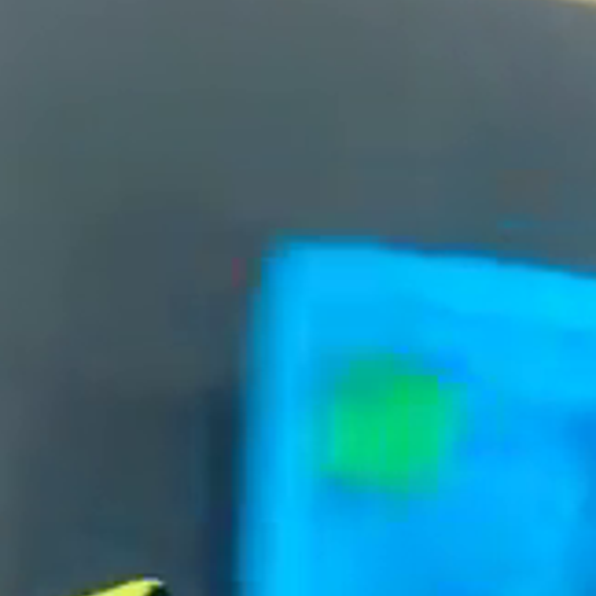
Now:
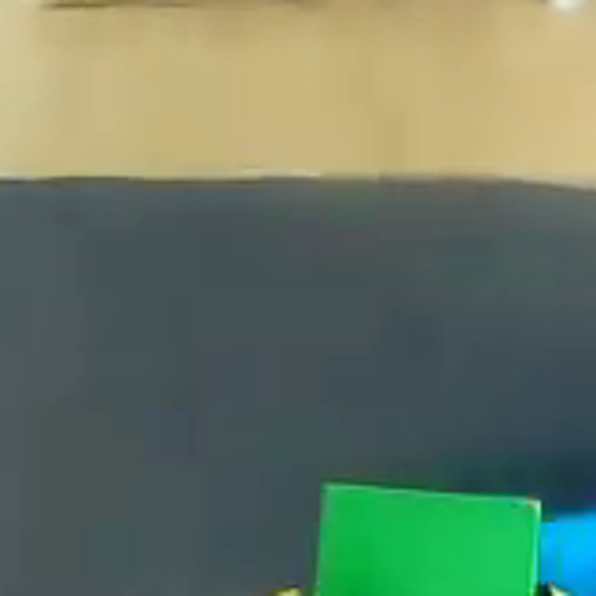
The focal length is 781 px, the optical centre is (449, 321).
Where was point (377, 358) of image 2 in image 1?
[269, 109]
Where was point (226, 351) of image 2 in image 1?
[106, 83]
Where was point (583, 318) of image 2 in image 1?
[516, 110]
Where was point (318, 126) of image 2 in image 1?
hidden
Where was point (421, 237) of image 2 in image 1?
[347, 2]
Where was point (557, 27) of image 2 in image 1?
out of view
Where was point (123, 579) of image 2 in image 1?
out of view
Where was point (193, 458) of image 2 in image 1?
[41, 186]
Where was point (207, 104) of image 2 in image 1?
out of view
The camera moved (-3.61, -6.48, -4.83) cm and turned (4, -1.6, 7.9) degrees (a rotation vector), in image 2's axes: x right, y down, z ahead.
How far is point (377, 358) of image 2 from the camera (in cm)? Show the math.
In image 1: (269, 109)
Lens distortion: too large to triangulate
Estimated depth ≈ 32.6 cm
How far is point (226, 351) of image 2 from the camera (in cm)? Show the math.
In image 1: (106, 83)
Lens distortion: too large to triangulate
Estimated depth ≈ 31.6 cm
